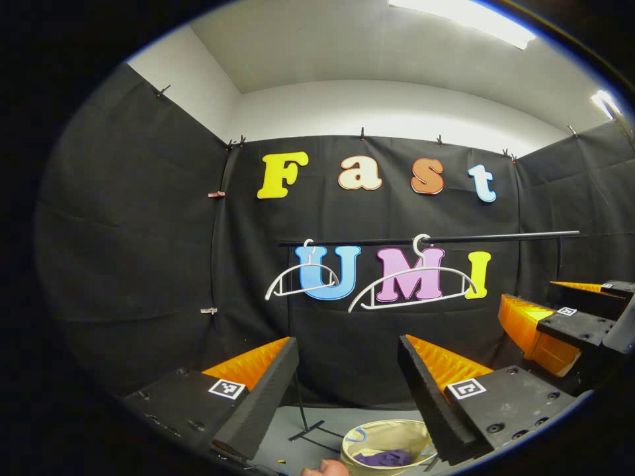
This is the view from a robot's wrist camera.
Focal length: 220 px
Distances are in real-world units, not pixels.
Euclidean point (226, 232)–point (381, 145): 0.999 m
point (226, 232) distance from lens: 1.090 m
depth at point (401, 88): 1.354 m
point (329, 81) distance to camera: 1.461 m
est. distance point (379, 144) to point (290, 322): 1.164 m
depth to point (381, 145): 1.009 m
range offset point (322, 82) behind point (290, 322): 0.487 m
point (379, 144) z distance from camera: 1.012 m
